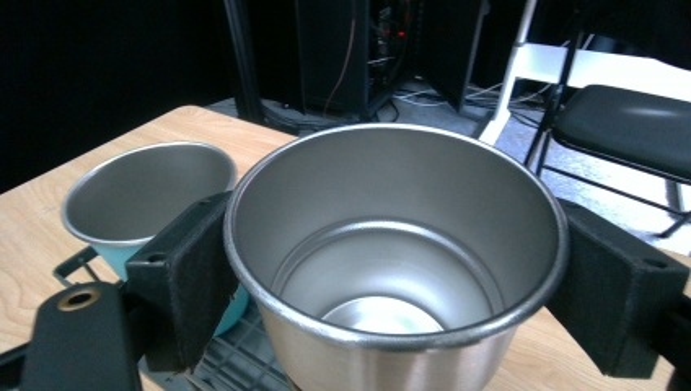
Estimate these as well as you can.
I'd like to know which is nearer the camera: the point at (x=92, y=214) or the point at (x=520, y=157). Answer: the point at (x=92, y=214)
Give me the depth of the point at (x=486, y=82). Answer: about 2.007 metres
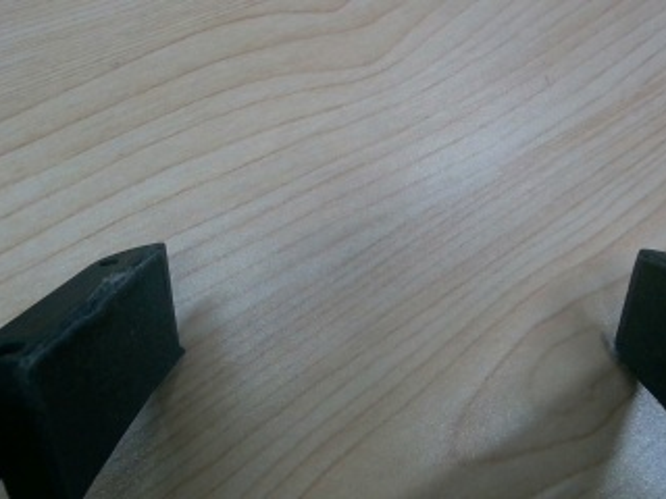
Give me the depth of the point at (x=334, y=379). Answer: about 0.095 metres
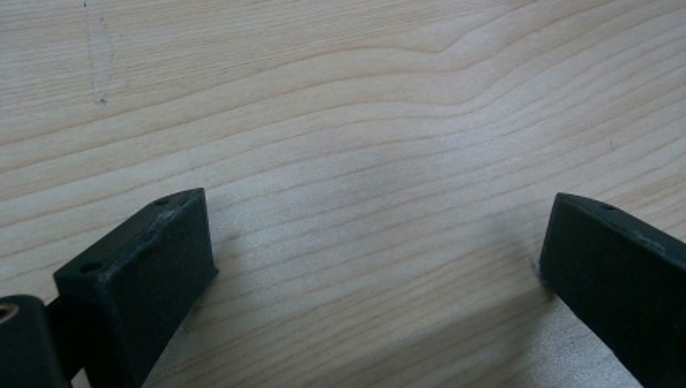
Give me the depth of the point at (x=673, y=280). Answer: about 0.058 metres
